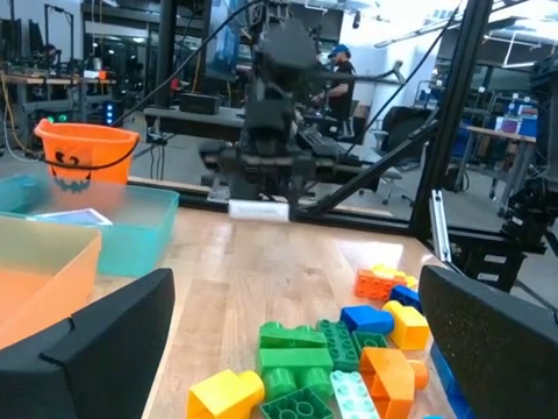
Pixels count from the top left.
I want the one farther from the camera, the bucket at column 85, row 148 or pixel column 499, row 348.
bucket at column 85, row 148

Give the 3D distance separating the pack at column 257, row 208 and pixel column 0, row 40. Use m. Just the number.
4.494

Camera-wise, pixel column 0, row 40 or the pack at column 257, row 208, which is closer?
pack at column 257, row 208

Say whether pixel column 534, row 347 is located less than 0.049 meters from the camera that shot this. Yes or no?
No

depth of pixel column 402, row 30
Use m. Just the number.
4.303

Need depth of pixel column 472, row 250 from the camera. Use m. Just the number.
0.803

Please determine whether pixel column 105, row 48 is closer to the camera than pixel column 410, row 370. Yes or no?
No

